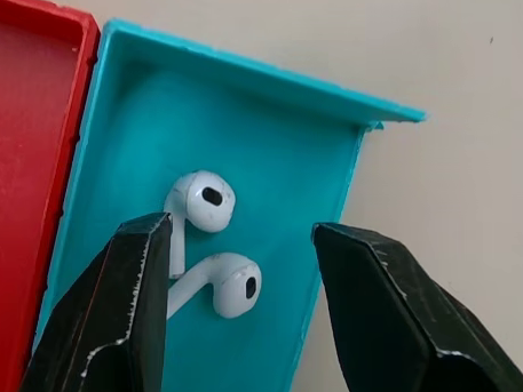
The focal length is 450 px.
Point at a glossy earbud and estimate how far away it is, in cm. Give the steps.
Pixel: (235, 276)
Edge pixels: (214, 255), (214, 309)
Apparent size = 309 − 255 = 54 px
Actual size ≈ 1.5 cm
Depth = focal length × actual size ÷ apparent size = 450 × 1.5 ÷ 54 = 12.5 cm
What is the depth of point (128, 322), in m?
0.062
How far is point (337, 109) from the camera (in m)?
0.111
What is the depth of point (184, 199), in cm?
11.5
